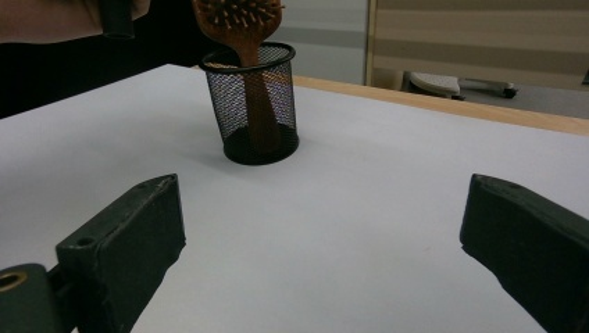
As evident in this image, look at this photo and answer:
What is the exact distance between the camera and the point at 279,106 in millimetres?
285

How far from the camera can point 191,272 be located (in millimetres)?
203

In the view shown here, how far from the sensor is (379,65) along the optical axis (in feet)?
4.788

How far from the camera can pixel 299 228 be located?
23.0cm

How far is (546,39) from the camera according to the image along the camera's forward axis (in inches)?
41.72

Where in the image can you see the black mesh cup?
(253, 104)

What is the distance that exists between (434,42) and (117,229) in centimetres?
146.4

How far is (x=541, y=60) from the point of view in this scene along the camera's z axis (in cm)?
110.1

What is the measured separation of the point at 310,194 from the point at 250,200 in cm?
5.2

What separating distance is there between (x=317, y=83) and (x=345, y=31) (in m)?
1.034

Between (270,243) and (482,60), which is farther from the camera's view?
(482,60)

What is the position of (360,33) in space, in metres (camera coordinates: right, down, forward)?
(0.307, -0.612, 1.391)

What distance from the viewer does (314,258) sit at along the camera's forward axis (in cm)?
20.6

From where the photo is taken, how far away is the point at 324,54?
1.542 metres

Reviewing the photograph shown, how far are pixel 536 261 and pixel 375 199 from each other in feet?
0.586

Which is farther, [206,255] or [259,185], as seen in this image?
[259,185]

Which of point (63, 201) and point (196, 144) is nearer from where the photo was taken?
point (63, 201)

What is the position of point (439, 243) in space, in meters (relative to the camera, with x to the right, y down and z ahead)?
(0.101, 0.054, 0.208)
